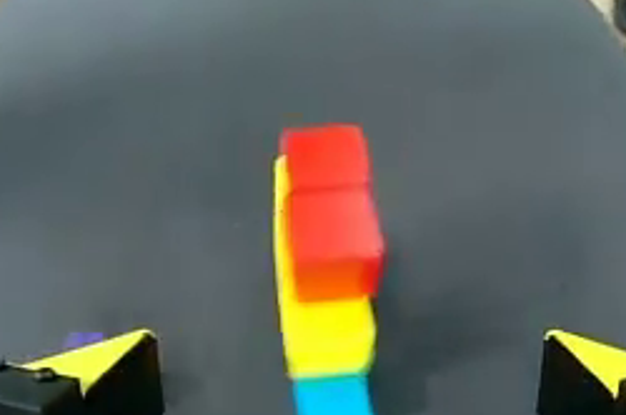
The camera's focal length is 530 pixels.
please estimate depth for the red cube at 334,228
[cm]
17.4 centimeters.

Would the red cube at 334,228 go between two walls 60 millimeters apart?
Yes.

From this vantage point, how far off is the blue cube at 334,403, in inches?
8.4 inches.

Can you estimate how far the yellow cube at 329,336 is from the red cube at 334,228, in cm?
4.0 centimeters.

